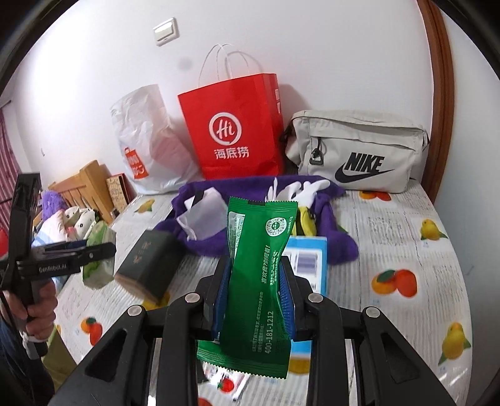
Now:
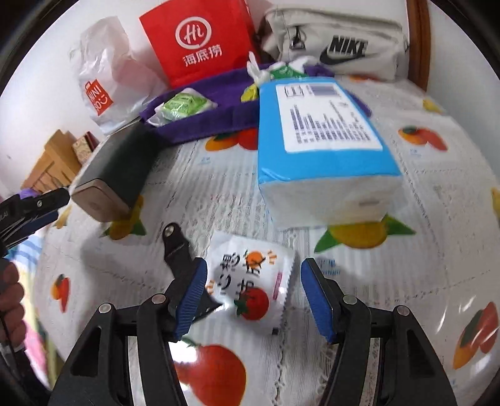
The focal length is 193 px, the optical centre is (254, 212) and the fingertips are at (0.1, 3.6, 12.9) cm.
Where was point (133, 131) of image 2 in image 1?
[164, 242]
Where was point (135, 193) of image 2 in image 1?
[163, 288]
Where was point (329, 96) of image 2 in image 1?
[307, 273]
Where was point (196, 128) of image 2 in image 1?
[215, 251]
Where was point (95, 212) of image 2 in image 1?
[131, 292]
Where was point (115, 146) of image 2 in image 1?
[151, 254]
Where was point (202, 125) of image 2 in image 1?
[220, 251]
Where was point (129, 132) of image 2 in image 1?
[162, 242]
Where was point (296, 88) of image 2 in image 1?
[288, 258]
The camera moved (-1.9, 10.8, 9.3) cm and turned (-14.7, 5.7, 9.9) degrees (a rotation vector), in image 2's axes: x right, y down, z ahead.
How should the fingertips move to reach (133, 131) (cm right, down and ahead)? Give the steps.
In image 1: (164, 242)
Lens distortion: too large to triangulate
Estimated depth: about 19.8 cm
Right of the camera: about -15.8 cm
Down from the camera: about -10.6 cm
From the fingertips = (right, down, depth) - fingertips = (-15.8, -10.6, 19.8) - (0.1, 3.6, 12.9) = (-15.9, -14.2, 6.9) cm
Is that point where the fingertips would close? no
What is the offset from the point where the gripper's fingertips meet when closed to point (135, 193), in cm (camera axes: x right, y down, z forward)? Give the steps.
In image 1: (163, 288)
Lens distortion: too large to triangulate
Estimated depth: about 20.2 cm
Right of the camera: about -14.4 cm
Down from the camera: about -2.3 cm
From the fingertips = (right, down, depth) - fingertips = (-14.4, -2.3, 20.2) - (0.1, 3.6, 12.9) = (-14.5, -5.9, 7.3) cm
Is that point where the fingertips would close? no
